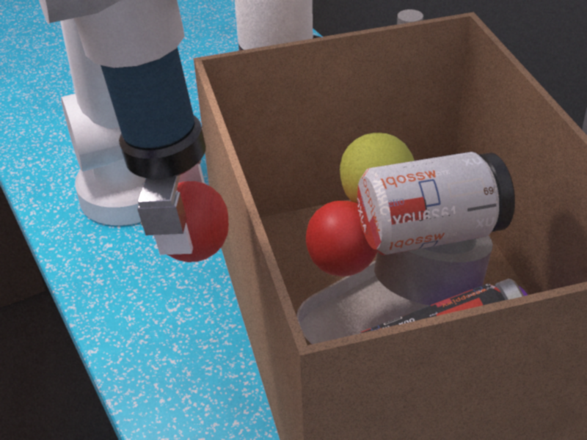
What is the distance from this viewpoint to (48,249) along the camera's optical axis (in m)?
0.99

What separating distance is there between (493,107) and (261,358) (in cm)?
35.4

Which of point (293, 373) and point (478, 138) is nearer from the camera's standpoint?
point (293, 373)

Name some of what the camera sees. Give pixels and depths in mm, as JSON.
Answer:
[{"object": "jar", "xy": [435, 202], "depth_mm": 719}]

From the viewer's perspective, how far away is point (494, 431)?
0.69 meters

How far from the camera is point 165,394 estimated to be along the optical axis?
0.83m

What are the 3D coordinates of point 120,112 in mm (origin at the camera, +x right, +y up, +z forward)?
(-115, 71, 579)

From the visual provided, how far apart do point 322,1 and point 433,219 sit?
2799 millimetres

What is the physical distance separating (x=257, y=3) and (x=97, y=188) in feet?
0.93

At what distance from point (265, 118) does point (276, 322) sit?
0.33 m

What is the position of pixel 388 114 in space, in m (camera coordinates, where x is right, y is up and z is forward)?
(0.105, 0.117, 0.966)

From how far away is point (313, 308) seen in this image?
0.89 metres

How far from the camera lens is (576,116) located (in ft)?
8.99

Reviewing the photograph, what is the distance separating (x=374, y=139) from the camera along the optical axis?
801 millimetres

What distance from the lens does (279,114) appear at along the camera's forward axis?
0.93 meters

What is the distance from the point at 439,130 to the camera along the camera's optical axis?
1000 millimetres

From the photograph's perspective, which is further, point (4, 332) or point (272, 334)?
point (4, 332)

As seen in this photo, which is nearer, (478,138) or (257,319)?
(257,319)
